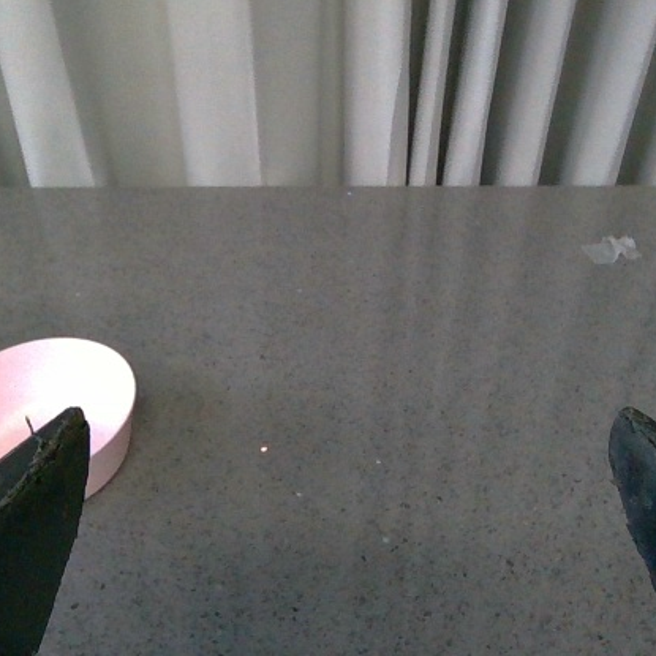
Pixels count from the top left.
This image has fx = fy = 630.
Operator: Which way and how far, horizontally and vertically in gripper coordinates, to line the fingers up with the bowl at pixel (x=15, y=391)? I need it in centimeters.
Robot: left by 19.7 cm / down by 20.1 cm
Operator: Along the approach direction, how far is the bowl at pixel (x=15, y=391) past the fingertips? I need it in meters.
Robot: around 0.249 m
